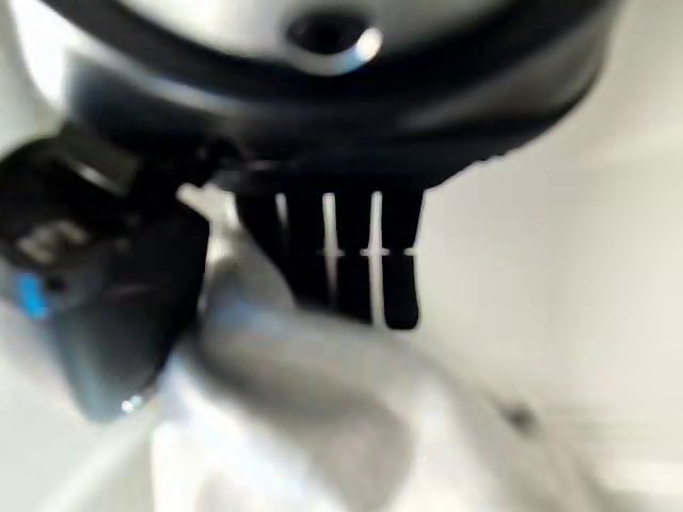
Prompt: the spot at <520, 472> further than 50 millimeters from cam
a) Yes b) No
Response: a

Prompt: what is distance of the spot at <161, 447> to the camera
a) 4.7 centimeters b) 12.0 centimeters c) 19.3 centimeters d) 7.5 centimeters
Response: d

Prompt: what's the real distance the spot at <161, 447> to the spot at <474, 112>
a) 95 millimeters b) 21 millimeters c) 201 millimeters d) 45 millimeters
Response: a

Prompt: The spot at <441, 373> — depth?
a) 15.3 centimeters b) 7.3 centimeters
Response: b

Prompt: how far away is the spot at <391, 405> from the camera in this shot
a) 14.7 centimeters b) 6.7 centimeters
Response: b

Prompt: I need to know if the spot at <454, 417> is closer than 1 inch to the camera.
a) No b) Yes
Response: a

